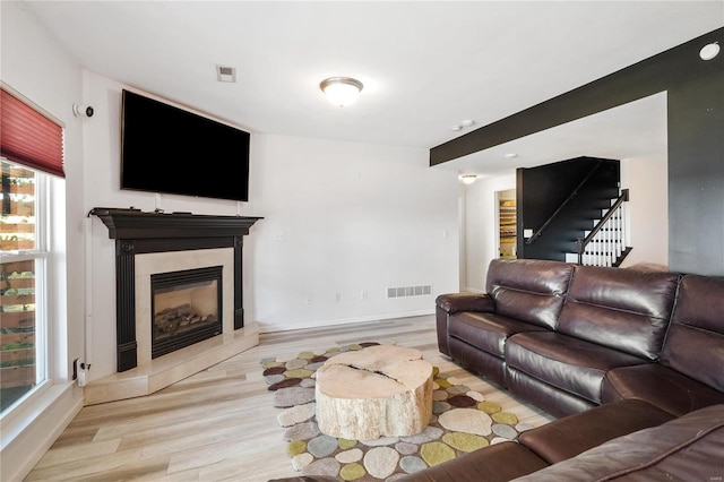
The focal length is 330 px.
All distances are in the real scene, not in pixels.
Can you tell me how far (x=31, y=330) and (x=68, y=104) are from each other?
1.56 meters

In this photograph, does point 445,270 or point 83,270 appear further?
point 445,270

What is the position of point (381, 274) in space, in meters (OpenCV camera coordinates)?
(0.30, 0.50, 4.90)

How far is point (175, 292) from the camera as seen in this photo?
3.27 metres

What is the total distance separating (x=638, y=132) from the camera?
11.4ft

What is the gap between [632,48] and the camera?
7.55 feet

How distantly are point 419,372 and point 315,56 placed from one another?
7.71 ft

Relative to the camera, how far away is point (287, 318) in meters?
4.36

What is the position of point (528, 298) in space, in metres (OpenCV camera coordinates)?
(1.51, 0.52, 2.94)

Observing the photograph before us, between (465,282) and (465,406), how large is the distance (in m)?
5.22

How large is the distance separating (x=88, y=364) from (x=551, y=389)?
3.32 m

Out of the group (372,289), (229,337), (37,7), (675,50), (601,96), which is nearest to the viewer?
(37,7)

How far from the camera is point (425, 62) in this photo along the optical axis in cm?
249

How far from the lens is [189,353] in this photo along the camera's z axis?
120 inches

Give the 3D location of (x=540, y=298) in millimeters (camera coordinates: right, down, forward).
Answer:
(1557, 499, 2846)

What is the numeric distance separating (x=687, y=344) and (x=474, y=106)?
8.50 ft

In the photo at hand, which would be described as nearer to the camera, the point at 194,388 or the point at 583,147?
the point at 194,388

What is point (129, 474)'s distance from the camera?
1.73 m

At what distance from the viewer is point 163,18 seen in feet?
6.45

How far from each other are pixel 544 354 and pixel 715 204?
4.99ft

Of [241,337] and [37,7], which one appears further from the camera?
[241,337]

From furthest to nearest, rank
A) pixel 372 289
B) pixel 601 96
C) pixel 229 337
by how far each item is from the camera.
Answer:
1. pixel 372 289
2. pixel 229 337
3. pixel 601 96

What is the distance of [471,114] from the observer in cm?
360
